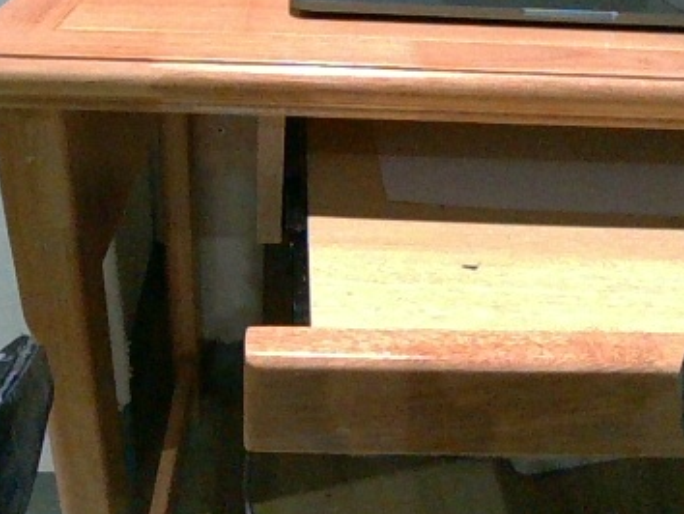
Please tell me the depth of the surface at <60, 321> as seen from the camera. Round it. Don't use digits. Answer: Forty-three centimetres.
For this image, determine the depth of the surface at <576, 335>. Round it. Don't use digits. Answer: Twenty-nine centimetres.
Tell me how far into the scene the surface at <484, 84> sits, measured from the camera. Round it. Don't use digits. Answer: Thirty-five centimetres.
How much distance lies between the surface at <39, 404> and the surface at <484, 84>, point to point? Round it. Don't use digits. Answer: Twenty-nine centimetres.
